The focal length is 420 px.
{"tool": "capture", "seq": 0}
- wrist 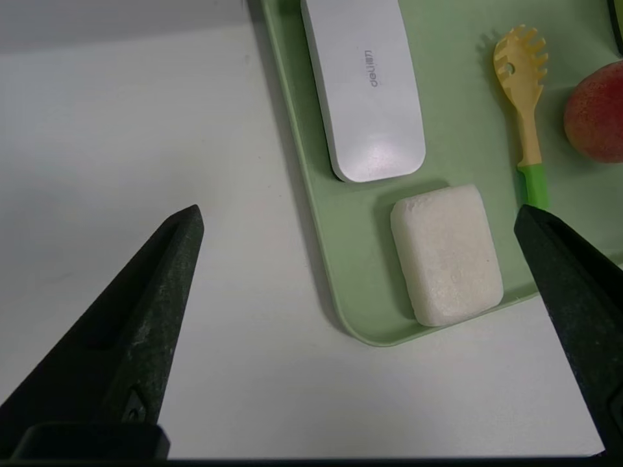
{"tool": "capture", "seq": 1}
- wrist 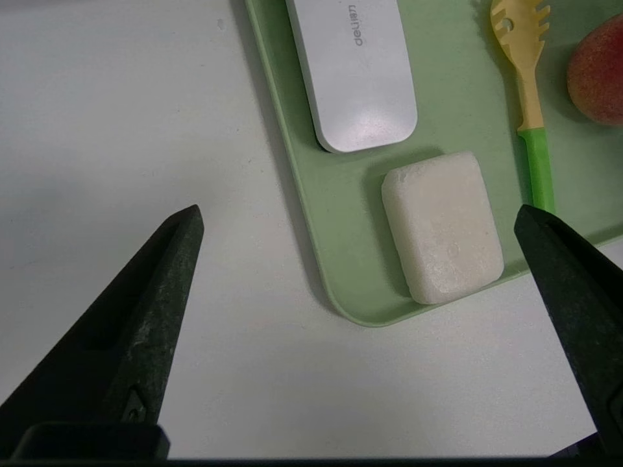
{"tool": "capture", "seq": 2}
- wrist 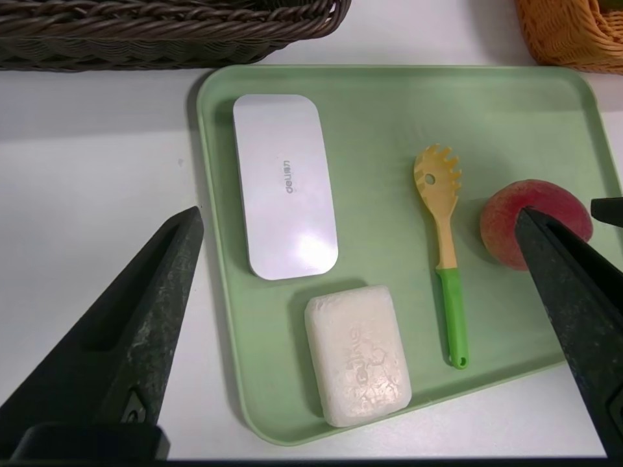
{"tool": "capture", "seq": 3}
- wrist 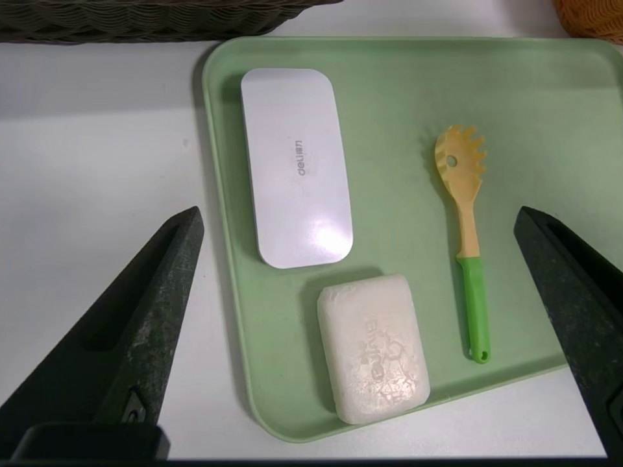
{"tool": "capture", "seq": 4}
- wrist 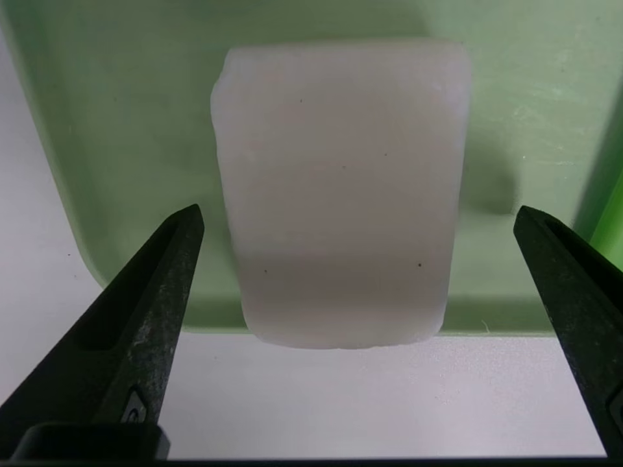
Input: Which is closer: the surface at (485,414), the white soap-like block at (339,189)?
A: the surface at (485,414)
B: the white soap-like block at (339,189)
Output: B
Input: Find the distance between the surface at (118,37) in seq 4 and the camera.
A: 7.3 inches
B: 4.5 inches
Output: B
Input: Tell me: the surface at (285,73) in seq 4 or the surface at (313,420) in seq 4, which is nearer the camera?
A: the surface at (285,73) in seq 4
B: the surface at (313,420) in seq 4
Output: A
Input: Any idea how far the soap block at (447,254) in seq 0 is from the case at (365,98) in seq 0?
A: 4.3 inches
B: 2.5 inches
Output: A
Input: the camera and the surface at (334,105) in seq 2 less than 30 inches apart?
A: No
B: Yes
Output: B
